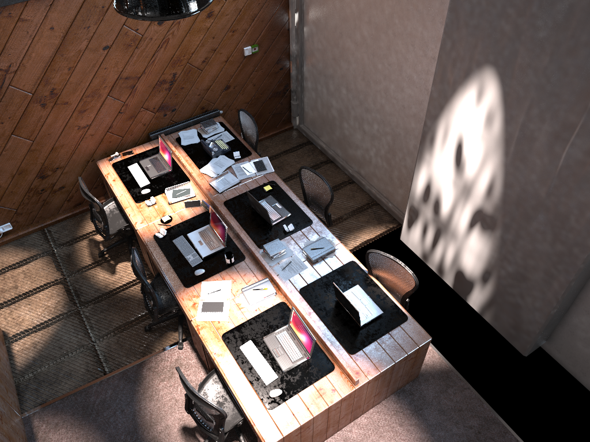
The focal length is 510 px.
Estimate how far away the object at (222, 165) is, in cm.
623.5
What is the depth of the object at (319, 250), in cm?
529.7
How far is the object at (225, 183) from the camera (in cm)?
601.2
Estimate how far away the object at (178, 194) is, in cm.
588.5
